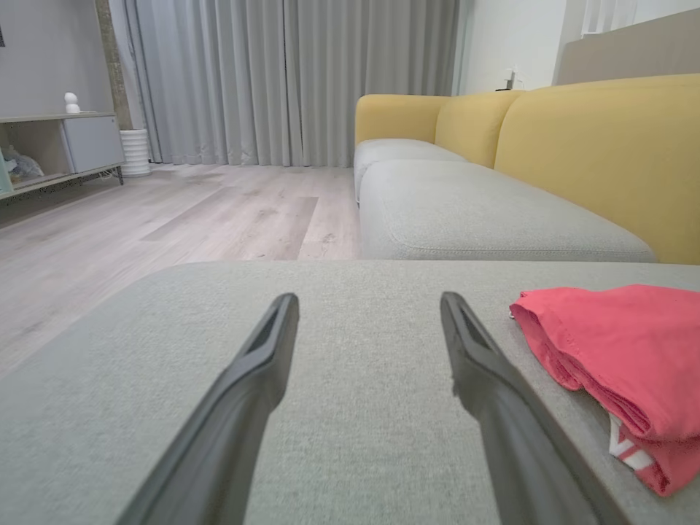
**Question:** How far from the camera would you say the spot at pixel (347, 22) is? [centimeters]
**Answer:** 329.7 cm.

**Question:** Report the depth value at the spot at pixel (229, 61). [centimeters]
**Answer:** 339.8 cm.

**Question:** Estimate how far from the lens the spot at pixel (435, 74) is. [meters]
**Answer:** 3.475 m.

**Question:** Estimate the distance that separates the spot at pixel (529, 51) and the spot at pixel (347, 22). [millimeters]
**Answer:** 1986 mm.

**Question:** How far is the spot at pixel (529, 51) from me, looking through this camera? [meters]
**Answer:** 1.924 m.

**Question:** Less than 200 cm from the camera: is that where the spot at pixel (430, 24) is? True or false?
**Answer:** False.

